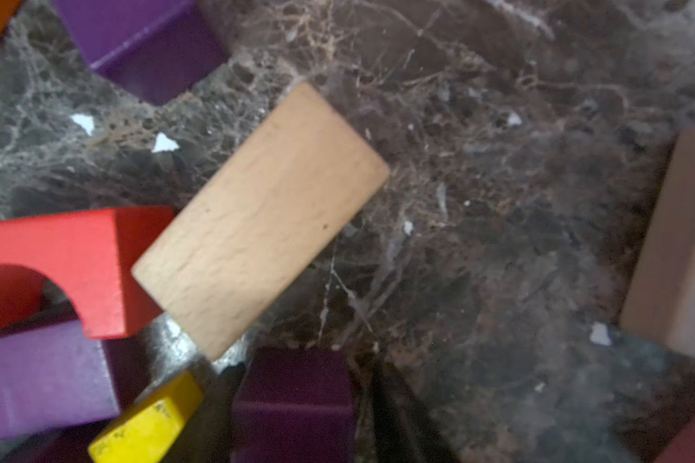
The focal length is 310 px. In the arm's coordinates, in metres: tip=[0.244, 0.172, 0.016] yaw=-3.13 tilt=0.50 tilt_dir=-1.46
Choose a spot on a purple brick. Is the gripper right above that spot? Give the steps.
Purple brick: pixel (35, 380)
Going straight down, the gripper lands at: (306, 382)
Offset right in the picture ≈ -0.080 m
Offset up in the picture ≈ 0.002 m
Picture right, in the arm's axes = (cos(yaw), sin(yaw)) = (cos(-3.13), sin(-3.13)) = (-1.000, -0.012)
Picture up, in the arm's axes = (-sin(yaw), cos(yaw)) = (0.012, -1.000)
Move = offset right × picture right + offset up × picture up = -0.080 × (-1.000, -0.012) + 0.002 × (0.012, -1.000) = (0.080, -0.001) m
Target = tip + move = (0.244, 0.172) + (0.080, -0.001) = (0.324, 0.171) m
Distance to move = √(0.080² + (-0.001)²) = 0.080 m
Lined up (within 0.02 m)? 0.080 ≥ 0.02, so no
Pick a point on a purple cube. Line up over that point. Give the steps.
Purple cube: pixel (145, 39)
Going straight down, the gripper lands at: (306, 382)
Offset right in the picture ≈ -0.038 m
Offset up in the picture ≈ 0.086 m
Picture right, in the arm's axes = (cos(yaw), sin(yaw)) = (cos(-3.13), sin(-3.13)) = (-1.000, -0.012)
Picture up, in the arm's axes = (-sin(yaw), cos(yaw)) = (0.012, -1.000)
Move = offset right × picture right + offset up × picture up = -0.038 × (-1.000, -0.012) + 0.086 × (0.012, -1.000) = (0.039, -0.086) m
Target = tip + move = (0.244, 0.172) + (0.039, -0.086) = (0.283, 0.086) m
Distance to move = √(0.039² + (-0.086)²) = 0.094 m
Lined up to begin with (within 0.02 m)? 0.094 ≥ 0.02, so no
